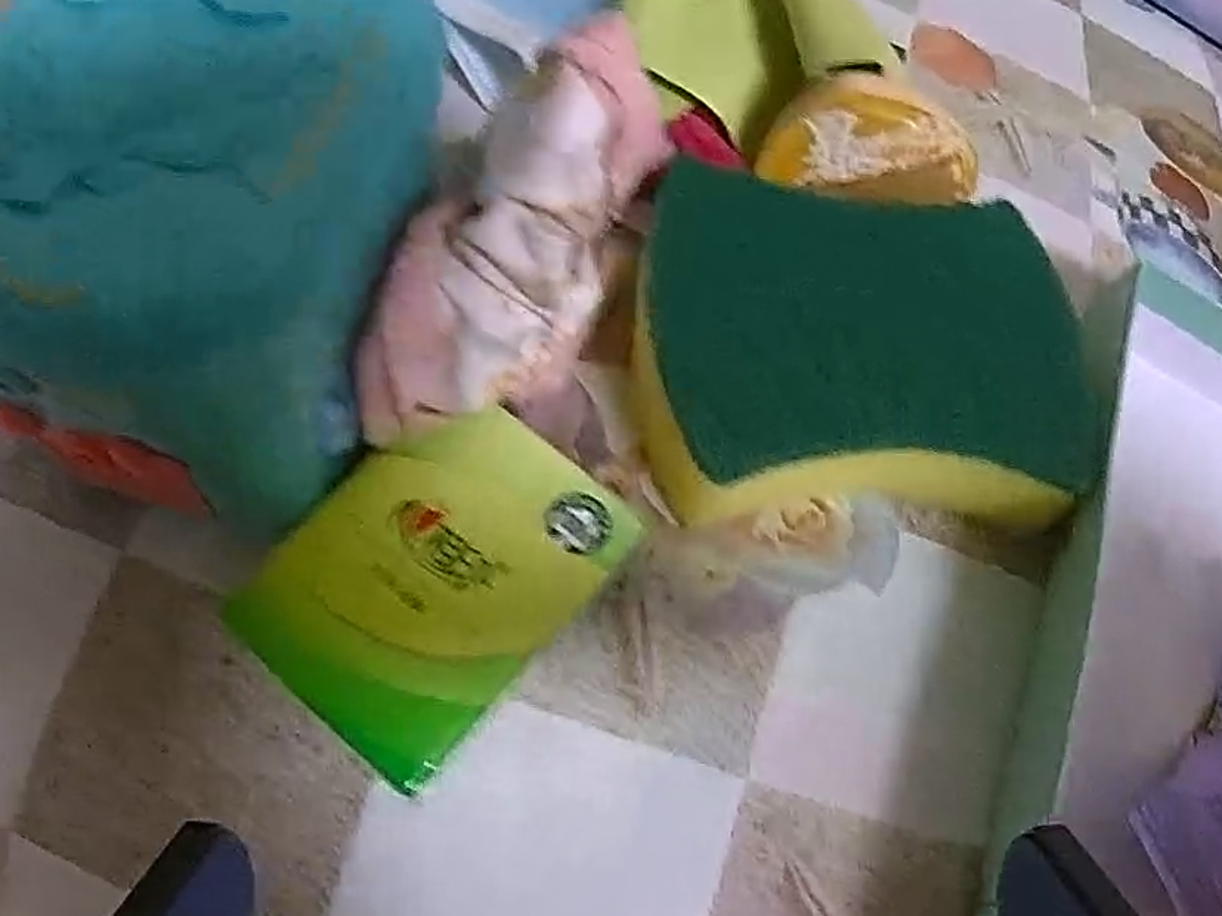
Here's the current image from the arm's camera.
The yellow-green cloth at (735, 18) is placed, relative to the green tissue pack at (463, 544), to the right in this shot.
Vertical direction in the photo, the green tissue pack to the yellow-green cloth at (735, 18): up.
